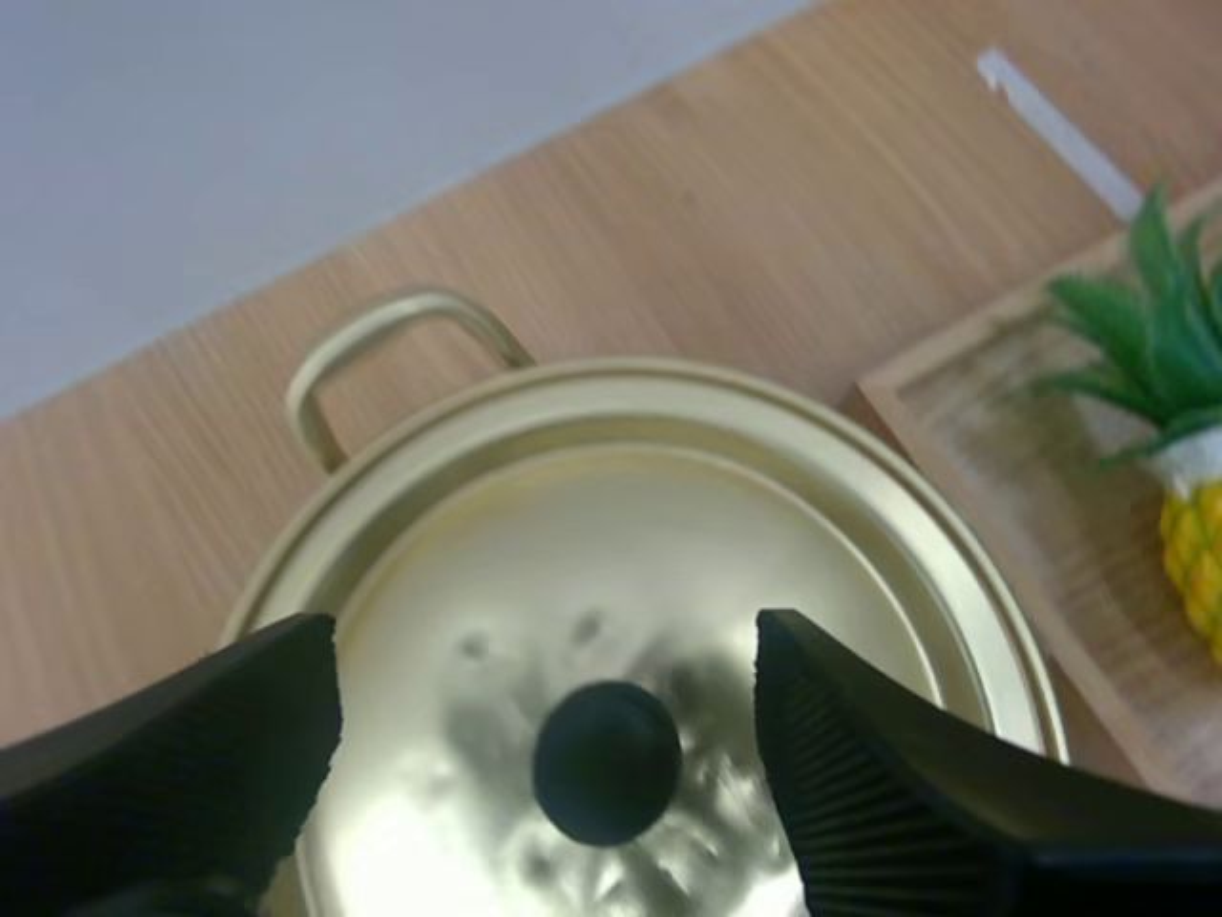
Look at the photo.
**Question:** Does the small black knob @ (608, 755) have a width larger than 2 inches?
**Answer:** No.

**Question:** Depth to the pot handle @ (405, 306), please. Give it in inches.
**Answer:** 6.3

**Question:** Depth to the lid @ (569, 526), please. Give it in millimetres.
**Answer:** 166

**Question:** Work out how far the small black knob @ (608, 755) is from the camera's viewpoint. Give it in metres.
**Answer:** 0.125

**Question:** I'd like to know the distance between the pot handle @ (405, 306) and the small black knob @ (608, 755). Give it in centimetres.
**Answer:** 10.1

